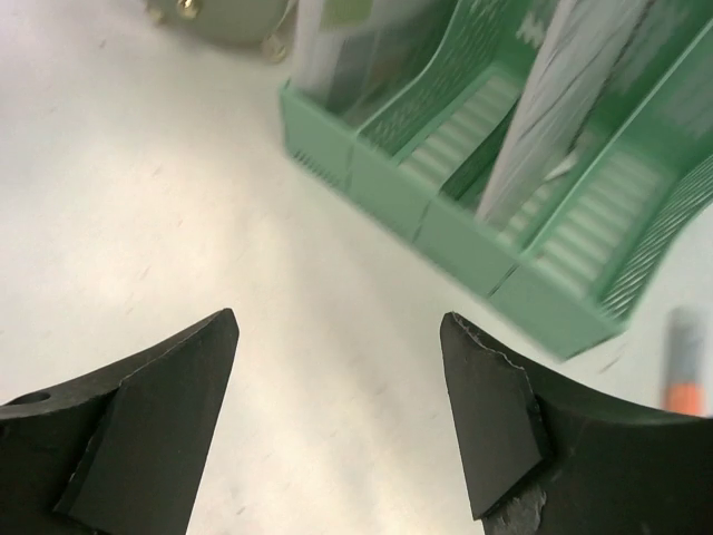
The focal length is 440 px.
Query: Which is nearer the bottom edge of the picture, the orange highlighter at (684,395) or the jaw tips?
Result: The orange highlighter at (684,395).
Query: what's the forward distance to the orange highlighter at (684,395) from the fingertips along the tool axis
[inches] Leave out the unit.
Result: 2.5
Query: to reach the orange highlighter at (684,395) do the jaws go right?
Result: Yes.
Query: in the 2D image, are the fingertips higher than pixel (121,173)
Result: No.
